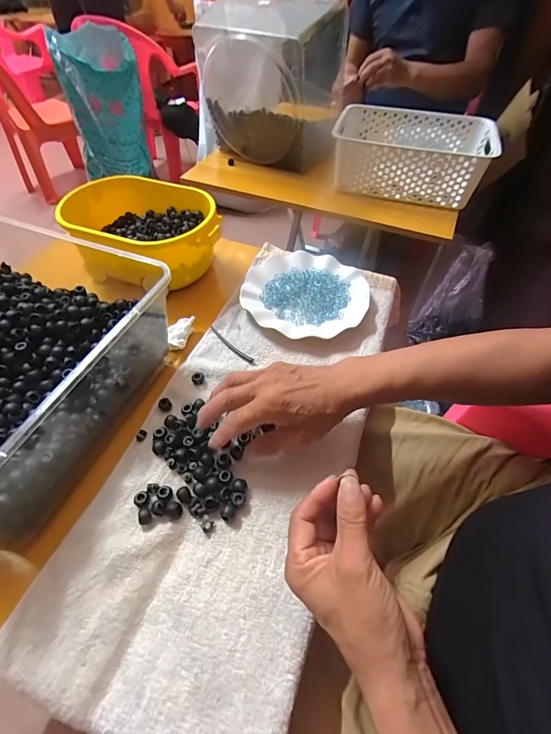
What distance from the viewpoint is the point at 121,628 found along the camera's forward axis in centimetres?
31.5

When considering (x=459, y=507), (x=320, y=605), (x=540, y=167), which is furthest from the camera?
(x=540, y=167)

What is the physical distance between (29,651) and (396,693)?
11.02 inches

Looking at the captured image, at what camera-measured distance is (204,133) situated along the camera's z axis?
1373 millimetres

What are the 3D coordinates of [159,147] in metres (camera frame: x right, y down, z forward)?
(-0.662, -1.252, 1.984)

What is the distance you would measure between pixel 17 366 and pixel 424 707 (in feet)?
1.518

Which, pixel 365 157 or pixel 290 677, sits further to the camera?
pixel 365 157

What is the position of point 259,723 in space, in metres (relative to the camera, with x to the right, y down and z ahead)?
(-0.013, 0.259, 0.284)

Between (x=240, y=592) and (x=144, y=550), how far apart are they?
0.310 feet

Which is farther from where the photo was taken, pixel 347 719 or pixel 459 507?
pixel 459 507

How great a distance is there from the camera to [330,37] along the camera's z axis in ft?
2.227

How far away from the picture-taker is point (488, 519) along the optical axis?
1.220 ft

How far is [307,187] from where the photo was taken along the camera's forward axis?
0.828 metres

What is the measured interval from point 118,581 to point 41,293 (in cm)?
34.9

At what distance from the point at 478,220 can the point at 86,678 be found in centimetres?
190.2

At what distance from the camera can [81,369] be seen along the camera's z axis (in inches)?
11.91

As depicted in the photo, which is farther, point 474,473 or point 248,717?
point 474,473

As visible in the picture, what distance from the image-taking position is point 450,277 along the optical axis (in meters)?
1.035

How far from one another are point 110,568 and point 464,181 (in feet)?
2.702

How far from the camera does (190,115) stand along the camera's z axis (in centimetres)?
157.4

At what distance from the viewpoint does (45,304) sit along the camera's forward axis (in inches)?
17.05

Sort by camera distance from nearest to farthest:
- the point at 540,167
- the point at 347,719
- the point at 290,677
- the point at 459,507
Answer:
1. the point at 290,677
2. the point at 347,719
3. the point at 459,507
4. the point at 540,167

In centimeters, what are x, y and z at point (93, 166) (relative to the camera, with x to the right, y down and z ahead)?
(-72.0, -79.9, 138.0)
